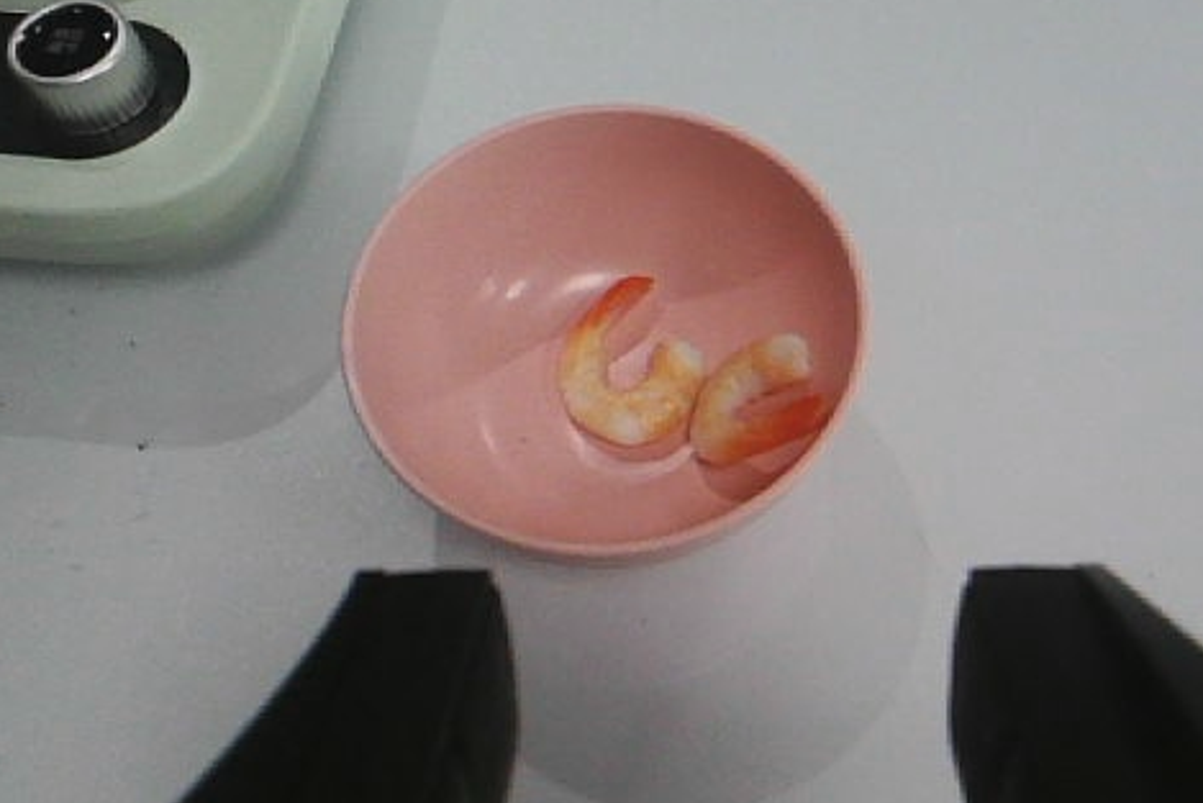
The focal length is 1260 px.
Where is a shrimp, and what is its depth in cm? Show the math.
Position in the image: (724, 434)
Edge pixels: (692, 424), (806, 378)
Size in the image = sqrt((806 - 692)^2 + (424 - 378)^2) = 123 px
Physical size: about 3.6 cm
Depth = focal length * physical size / size in the image = 1260 * 3.6 / 123 = 36.9 cm
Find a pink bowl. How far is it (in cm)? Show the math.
Position in the image: (480, 268)
Edge pixels: (532, 546), (677, 113)
Size in the image = sqrt((677 - 532)^2 + (546 - 113)^2) = 457 px
Physical size: about 12.8 cm
Depth = focal length * physical size / size in the image = 1260 * 12.8 / 457 = 35.3 cm
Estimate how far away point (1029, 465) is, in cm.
37.0
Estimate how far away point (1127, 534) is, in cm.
35.9
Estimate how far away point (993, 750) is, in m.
0.101
